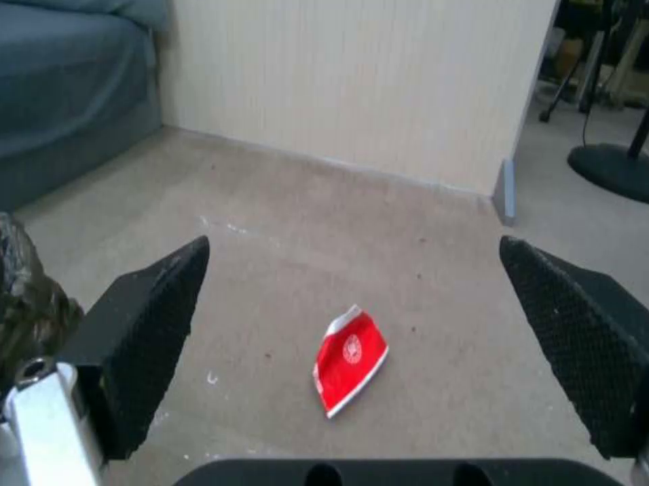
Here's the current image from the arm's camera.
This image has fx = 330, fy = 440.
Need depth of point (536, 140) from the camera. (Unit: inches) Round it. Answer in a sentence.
The camera sees point (536, 140) at a depth of 64 in.
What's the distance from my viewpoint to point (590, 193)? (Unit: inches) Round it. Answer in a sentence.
From the viewpoint of this photo, point (590, 193) is 48 in away.
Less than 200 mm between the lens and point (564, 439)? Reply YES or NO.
NO
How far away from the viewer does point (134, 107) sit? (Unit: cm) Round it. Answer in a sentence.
Seen from the camera, point (134, 107) lies at a depth of 109 cm.
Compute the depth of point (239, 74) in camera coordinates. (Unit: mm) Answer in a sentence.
Point (239, 74) is at a depth of 1150 mm.
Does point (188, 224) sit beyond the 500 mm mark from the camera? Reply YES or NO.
YES
